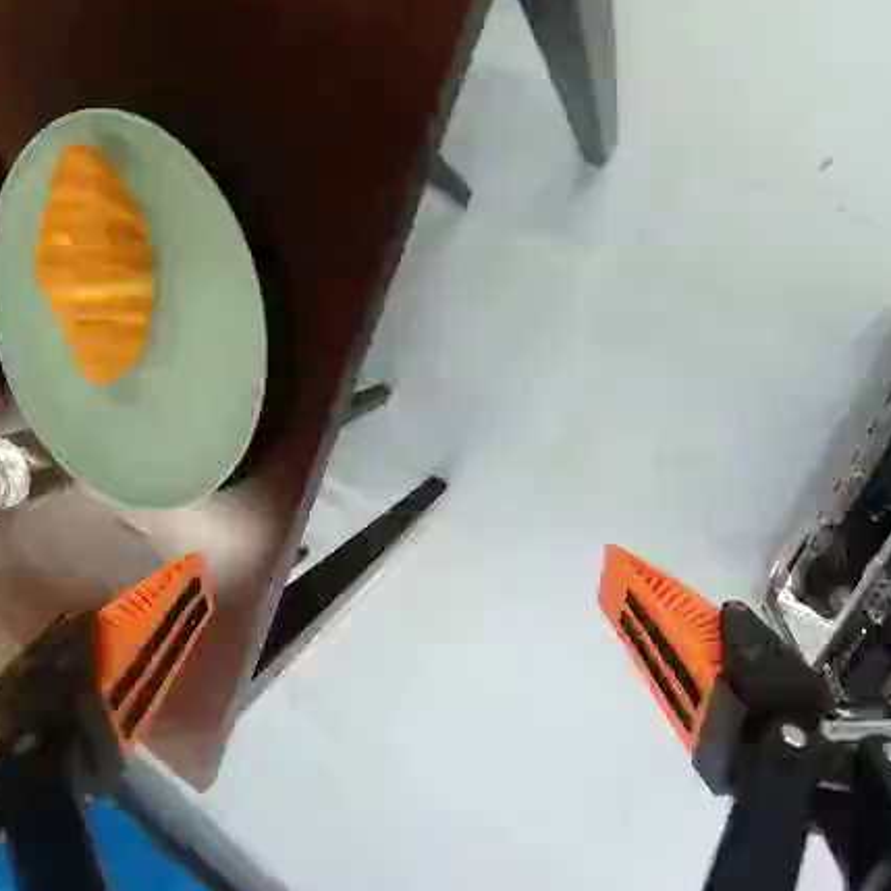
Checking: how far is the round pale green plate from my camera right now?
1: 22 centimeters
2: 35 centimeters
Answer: 2
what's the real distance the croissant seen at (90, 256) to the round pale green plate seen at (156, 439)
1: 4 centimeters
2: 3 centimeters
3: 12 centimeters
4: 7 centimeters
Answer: 3
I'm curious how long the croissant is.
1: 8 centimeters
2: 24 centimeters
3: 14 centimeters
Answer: 3
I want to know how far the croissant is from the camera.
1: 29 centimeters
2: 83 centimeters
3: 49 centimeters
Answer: 1
